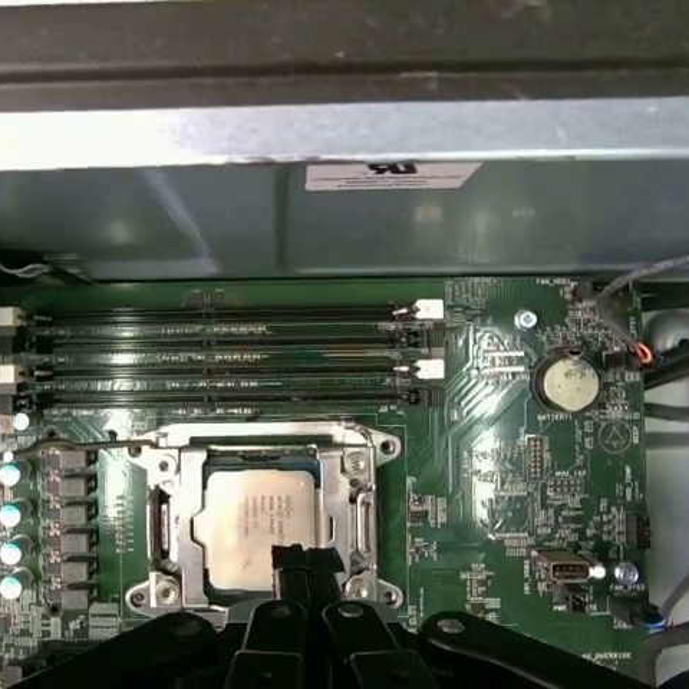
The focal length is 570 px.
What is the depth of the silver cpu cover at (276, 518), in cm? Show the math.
Physical span ≈ 8.2 cm
Edge pixels: (148, 520), (375, 517)
Span in the image = √((375 − 148)² + (520 − 517)²) = 227 px
Distance = focal length × physical span / span in the image = 570 × 8.2 / 227 = 20.6 cm
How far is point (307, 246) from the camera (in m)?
0.165
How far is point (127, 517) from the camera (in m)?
0.212
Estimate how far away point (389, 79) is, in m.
0.064
